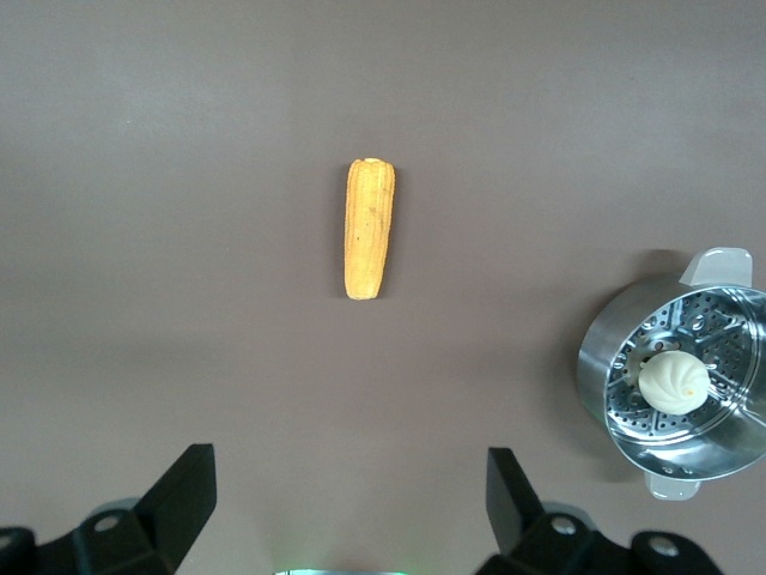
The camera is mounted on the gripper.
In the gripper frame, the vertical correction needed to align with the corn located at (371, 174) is fourteen centimetres up.
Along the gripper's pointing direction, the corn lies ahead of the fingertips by thirty-four centimetres.
